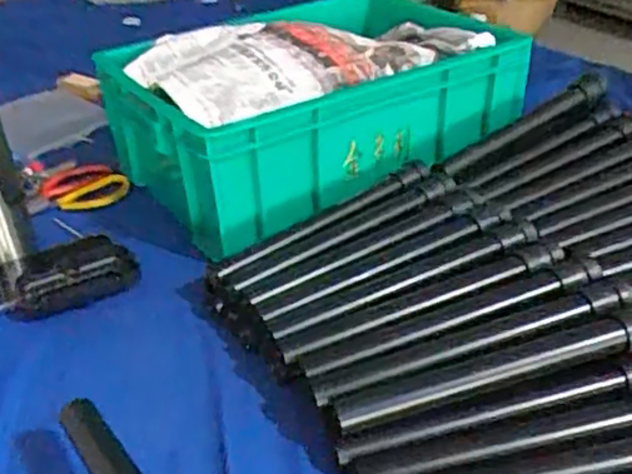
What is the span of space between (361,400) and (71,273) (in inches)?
13.12

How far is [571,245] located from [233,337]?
0.295 m

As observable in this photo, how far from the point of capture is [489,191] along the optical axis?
27.85 inches

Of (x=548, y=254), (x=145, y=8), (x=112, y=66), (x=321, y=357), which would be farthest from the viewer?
(x=145, y=8)

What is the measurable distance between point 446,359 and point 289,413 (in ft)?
0.392

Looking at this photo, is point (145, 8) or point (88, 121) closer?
point (88, 121)

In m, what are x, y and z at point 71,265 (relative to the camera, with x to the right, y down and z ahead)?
(-0.235, 0.028, 0.703)

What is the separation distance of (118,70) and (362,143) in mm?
265

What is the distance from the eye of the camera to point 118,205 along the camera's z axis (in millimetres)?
809

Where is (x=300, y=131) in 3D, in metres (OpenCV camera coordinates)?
(-0.014, -0.095, 0.677)

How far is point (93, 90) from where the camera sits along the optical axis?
1079mm

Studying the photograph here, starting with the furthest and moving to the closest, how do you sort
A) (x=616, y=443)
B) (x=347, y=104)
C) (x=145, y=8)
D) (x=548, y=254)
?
(x=145, y=8) > (x=347, y=104) > (x=548, y=254) > (x=616, y=443)

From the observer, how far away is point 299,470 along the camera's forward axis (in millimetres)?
495

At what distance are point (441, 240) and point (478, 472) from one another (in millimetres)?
228

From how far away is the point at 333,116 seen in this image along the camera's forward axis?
26.91 inches

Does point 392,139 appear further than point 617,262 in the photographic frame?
Yes

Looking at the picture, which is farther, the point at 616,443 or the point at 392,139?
the point at 392,139

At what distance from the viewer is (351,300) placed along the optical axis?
58.2 cm

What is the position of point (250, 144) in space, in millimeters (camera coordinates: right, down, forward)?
(-57, -81, 648)

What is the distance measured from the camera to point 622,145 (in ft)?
2.536

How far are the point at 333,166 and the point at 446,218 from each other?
5.03 inches

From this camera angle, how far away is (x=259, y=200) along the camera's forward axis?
27.83 inches

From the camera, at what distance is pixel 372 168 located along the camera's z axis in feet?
2.482
